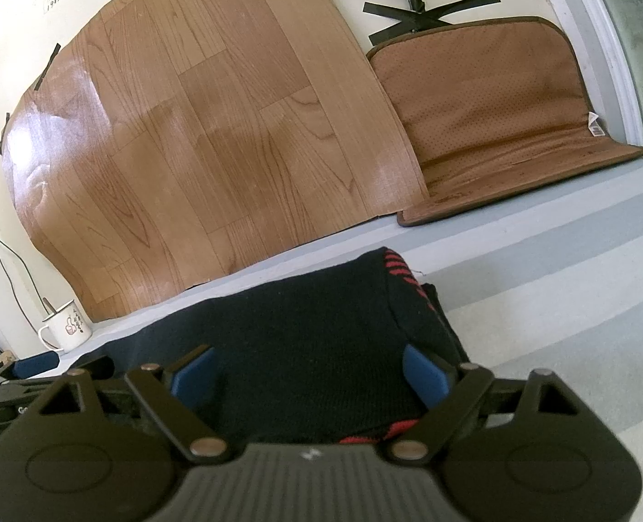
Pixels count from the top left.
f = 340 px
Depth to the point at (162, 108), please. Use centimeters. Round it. 43 centimeters
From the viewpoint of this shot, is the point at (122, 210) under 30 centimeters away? no
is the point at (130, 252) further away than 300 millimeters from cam yes
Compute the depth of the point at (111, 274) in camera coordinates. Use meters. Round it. 0.56 meters
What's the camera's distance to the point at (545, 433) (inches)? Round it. 2 inches
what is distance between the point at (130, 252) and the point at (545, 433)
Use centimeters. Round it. 62 centimeters
